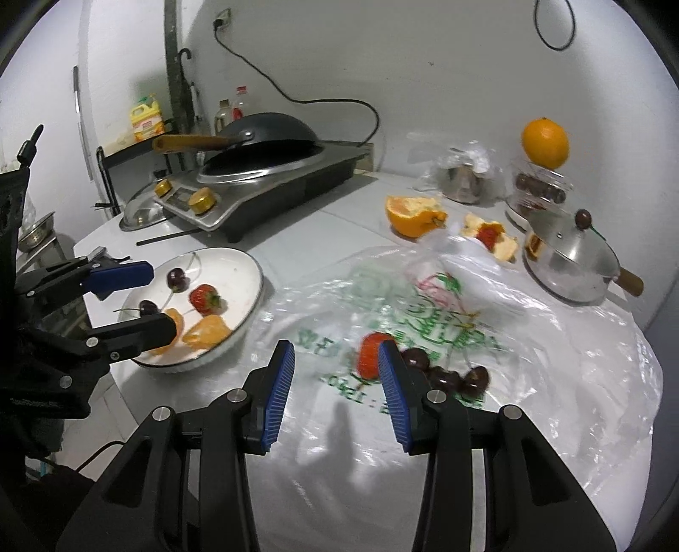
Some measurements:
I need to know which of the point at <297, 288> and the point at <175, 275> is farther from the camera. It would be the point at <175, 275>.
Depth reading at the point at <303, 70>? 567 millimeters.
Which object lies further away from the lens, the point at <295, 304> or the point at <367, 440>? The more distant is the point at <295, 304>.
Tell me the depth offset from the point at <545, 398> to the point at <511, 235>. It's 235 millimeters deeper.
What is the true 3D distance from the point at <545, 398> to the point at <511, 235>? 322 millimeters or so.
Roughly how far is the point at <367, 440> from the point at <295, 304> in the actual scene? Close to 133 millimeters.
